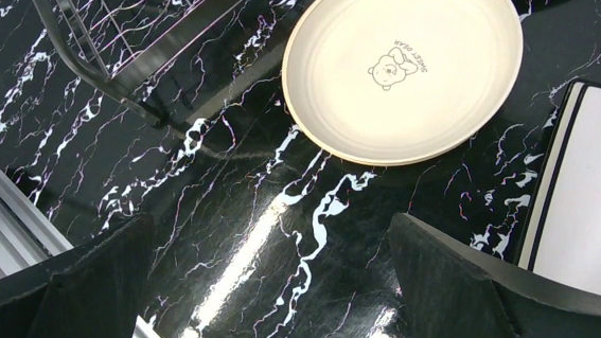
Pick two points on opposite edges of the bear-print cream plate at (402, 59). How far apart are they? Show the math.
Real span ≈ 19.8 cm
Opposite edges: (292, 116), (512, 6)
Apparent span = √((512 - 292)² + (116 - 6)²) = 246 px
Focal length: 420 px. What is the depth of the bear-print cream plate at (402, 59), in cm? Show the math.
Depth = focal length × real span / apparent span = 420 × 19.8 / 246 = 33.8 cm
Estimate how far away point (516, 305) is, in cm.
7.2
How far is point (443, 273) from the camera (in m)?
0.102
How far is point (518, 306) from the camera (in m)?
0.071
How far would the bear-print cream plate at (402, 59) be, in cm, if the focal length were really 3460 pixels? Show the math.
Depth = focal length × real span / apparent span = 3460 × 19.8 / 246 = 278.5 cm
